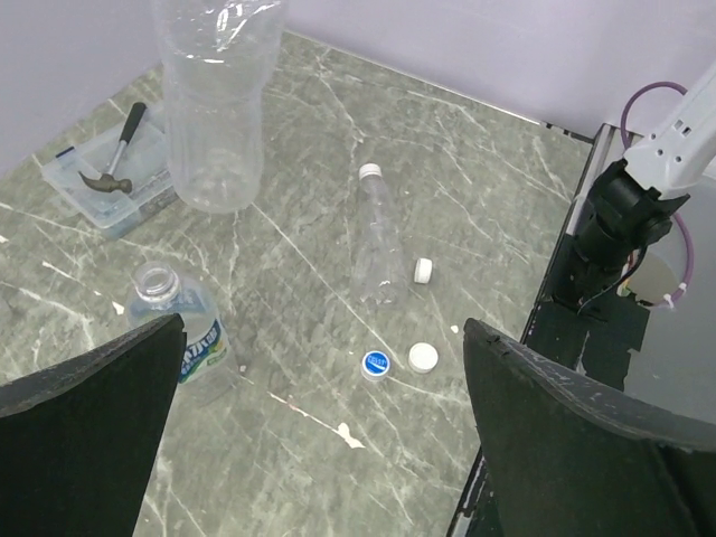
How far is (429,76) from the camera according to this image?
0.900m

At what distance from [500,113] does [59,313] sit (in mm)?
710

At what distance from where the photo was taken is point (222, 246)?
0.606 meters

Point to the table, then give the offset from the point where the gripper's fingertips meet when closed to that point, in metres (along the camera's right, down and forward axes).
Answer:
(496, 201), offset (0.206, -0.113, 0.542)

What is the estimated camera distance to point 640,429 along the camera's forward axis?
73 millimetres

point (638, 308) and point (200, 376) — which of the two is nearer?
point (200, 376)

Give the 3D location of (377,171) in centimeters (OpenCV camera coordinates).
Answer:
(2.6, -12.9, 65.0)

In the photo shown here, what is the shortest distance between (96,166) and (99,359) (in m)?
0.595

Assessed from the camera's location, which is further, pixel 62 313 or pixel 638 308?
pixel 638 308

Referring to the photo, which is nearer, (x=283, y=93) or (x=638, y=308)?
(x=638, y=308)

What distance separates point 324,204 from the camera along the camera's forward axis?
66.2 cm

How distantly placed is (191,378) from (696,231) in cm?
69.2

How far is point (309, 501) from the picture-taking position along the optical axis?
447 millimetres

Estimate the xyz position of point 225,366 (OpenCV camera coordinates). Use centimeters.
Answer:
(-12.7, 9.3, 45.6)

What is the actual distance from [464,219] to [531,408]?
588mm

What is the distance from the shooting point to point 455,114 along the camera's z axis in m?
0.798

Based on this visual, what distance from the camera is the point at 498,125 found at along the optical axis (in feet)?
2.598

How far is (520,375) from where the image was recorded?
0.340ft
